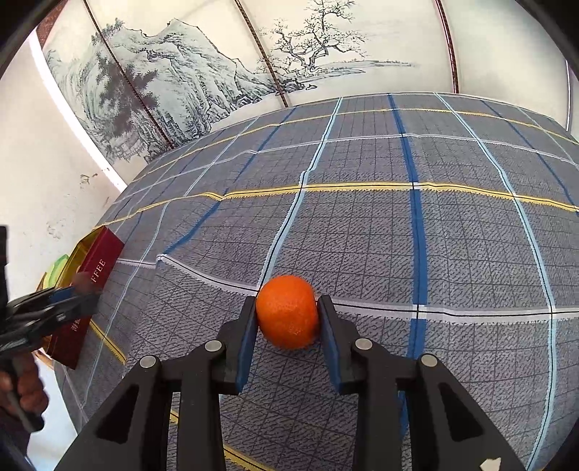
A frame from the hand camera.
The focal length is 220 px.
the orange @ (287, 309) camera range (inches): 3.8
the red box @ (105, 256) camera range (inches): 10.4
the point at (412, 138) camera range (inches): 8.3
